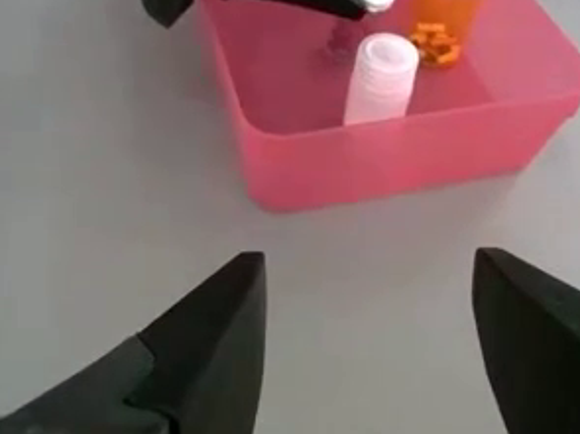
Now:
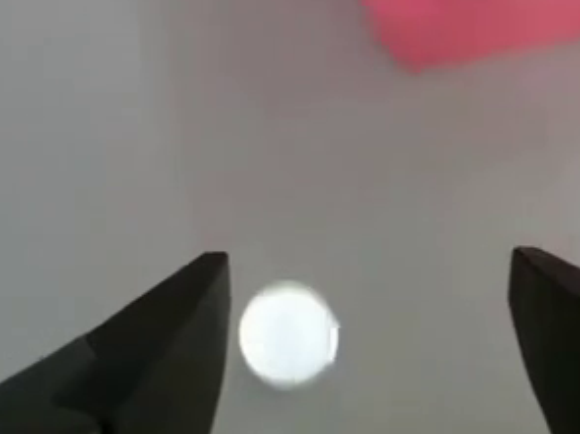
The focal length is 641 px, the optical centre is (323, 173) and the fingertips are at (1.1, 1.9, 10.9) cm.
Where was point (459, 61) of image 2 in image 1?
[315, 201]
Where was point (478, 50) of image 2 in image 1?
[329, 190]
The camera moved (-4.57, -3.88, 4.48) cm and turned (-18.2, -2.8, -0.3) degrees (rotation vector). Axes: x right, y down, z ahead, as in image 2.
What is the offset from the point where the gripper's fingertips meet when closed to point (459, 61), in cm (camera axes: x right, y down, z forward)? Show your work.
Same point in image 1: (315, 201)
Lens distortion: small
Without the rotation = (315, 201) rotated by (18.2, 2.8, 0.3) degrees = (347, -7)
Parallax in x = 347 − 459 = -112 px
Pixels from centre = 347 − 323 = 24 px
Depth = (focal length × move right − pixels from centre × move ahead) / parallax = (641 × (-4.57) − 24 × 4.48) / (-112) = (-2929.37 − 107.52) / (-112) = -3036.89 / (-112) = 27.1 cm
Right of the camera = (x − centre x) × depth / focal length = (459 − 323) × 27.1 / 641 = 5.7 cm
Down from the camera = (y − centre y) × depth / focal length = (61 − 173) × 27.1 / 641 = -4.7 cm
Offset = (right, down, depth) − fingertips = (5.7, -4.7, 27.1) − (1.1, 1.9, 10.9) = (4.6, -6.6, 16.2) cm
Between the fingers? no
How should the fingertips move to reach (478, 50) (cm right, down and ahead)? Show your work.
Same point in image 1: (329, 190)
Lens distortion: small
Without the rotation = (329, 190) rotated by (18.2, 2.8, 0.3) degrees = (362, -19)
Parallax in x = 362 − 478 = -116 px
Pixels from centre = 362 − 323 = 39 px
Depth = (focal length × move right − pixels from centre × move ahead) / parallax = (641 × (-4.57) − 39 × 4.48) / (-116) = (-2929.37 − 174.72) / (-116) = -3104.09 / (-116) = 26.8 cm
Right of the camera = (x − centre x) × depth / focal length = (478 − 323) × 26.8 / 641 = 6.5 cm
Down from the camera = (y − centre y) × depth / focal length = (50 − 173) × 26.8 / 641 = -5.1 cm
Offset = (right, down, depth) − fingertips = (6.5, -5.1, 26.8) − (1.1, 1.9, 10.9) = (5.4, -7.0, 15.9) cm
Between the fingers? no
